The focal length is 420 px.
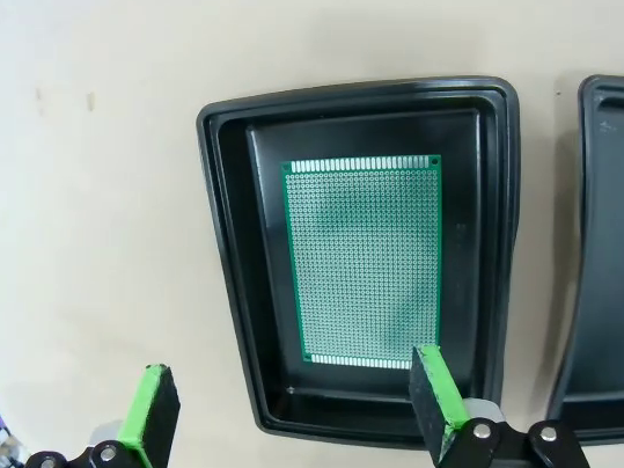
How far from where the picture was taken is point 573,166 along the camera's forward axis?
0.17 metres

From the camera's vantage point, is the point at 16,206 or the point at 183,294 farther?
the point at 16,206

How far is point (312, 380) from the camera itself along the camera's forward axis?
248mm

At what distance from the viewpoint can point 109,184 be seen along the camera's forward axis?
248 mm

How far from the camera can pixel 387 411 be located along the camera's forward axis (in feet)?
0.75

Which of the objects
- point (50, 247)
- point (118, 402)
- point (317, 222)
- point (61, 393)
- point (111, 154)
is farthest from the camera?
point (61, 393)

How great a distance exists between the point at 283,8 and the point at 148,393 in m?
0.18

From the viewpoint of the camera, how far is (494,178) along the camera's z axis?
0.535 ft

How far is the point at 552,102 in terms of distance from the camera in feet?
0.54

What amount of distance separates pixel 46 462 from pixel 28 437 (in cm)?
51.0

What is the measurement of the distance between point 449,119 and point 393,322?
109 mm

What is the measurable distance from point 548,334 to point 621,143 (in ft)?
0.35

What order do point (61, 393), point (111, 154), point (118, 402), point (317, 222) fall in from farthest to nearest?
point (61, 393) → point (118, 402) → point (111, 154) → point (317, 222)

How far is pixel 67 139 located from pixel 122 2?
9.9cm

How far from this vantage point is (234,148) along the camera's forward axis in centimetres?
19.6

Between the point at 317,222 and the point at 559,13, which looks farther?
the point at 317,222

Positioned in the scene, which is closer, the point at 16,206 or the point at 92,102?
the point at 92,102

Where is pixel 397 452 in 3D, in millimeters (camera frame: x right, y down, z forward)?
(57, 144, 248)

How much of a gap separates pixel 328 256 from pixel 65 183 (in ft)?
0.64

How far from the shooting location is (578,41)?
15.1 cm

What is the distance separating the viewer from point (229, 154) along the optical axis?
0.634ft

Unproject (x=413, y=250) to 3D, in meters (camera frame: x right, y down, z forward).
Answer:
(0.051, 0.008, 0.205)

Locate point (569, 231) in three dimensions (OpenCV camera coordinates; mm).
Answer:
(125, -3, 178)
